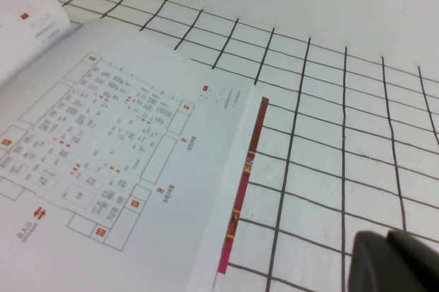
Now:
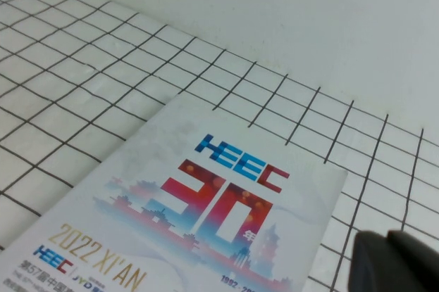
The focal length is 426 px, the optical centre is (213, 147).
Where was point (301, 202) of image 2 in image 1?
[236, 115]
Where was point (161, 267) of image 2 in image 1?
[85, 193]
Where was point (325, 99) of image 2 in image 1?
[246, 28]
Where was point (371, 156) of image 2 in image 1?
[300, 74]
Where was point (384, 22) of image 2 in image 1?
out of view
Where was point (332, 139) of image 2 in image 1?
[259, 62]
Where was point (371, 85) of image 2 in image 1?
[290, 7]
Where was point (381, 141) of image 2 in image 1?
[308, 61]
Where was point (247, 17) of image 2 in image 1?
out of view
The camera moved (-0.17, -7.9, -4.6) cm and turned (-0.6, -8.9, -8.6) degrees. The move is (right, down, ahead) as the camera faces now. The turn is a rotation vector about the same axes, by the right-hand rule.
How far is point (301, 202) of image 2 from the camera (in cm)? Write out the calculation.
Same point in image 1: (236, 115)
Lens distortion: small
With the camera's turn undone = (236, 115) rotated by (0.6, 8.9, 8.6) degrees = (308, 119)
Disparity in y = 119 - 202 = -83 px
Pixels from centre = 119 - 147 = -28 px
Depth = (focal length · move down - pixels from centre · move ahead) / disparity = (426 · (-7.9) - (-28) · (-4.6)) / (-83) = (-3365.4 - 128.8) / (-83) = -3494.2 / (-83) = 42.1 cm
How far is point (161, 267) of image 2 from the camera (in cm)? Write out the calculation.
Same point in image 1: (85, 193)
Lens distortion: small
With the camera's turn undone = (85, 193) rotated by (0.6, 8.9, 8.6) degrees = (149, 173)
Disparity in y = 173 - 267 = -94 px
Pixels from centre = 173 - 147 = 26 px
Depth = (focal length · move down - pixels from centre · move ahead) / disparity = (426 · (-7.9) - 26 · (-4.6)) / (-94) = (-3365.4 - (-119.6)) / (-94) = -3245.8 / (-94) = 34.5 cm
